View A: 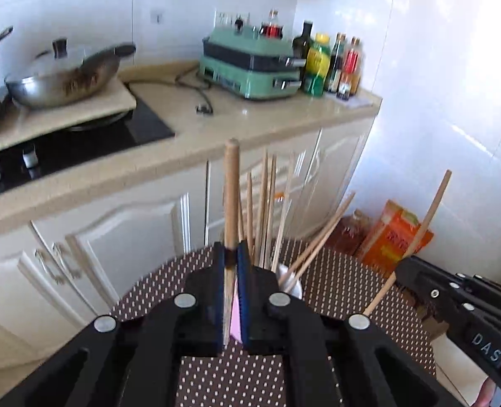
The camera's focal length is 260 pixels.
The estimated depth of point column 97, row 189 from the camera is 16.0 inches.
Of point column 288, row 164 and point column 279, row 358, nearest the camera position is point column 279, row 358.
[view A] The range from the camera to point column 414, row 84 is 30.3 inches.
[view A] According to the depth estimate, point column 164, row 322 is 2.7 inches from the camera.
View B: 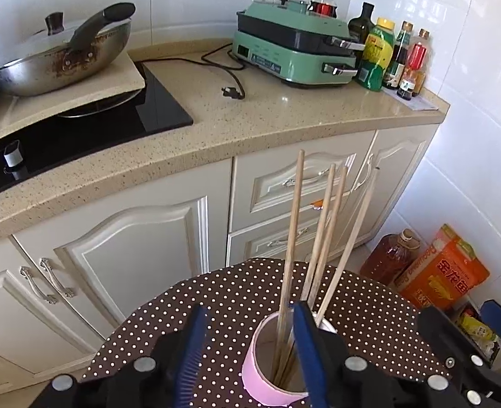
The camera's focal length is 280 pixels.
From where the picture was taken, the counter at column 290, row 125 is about 19.9 inches away.
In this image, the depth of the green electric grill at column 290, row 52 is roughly 22.9 inches.
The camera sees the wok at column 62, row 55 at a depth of 12.9 inches.
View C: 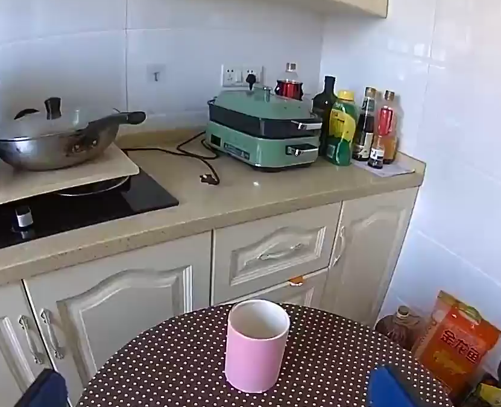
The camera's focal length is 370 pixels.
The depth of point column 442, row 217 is 45.1 inches.
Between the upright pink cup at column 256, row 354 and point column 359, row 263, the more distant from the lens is point column 359, row 263.
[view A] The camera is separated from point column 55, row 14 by 18.3 inches.
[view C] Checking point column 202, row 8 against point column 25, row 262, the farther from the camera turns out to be point column 202, row 8.
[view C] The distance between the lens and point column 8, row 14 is 31.5 inches.
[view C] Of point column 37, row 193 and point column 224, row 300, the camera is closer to point column 37, row 193.
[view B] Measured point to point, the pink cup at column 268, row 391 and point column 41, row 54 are 21.3 inches apart.
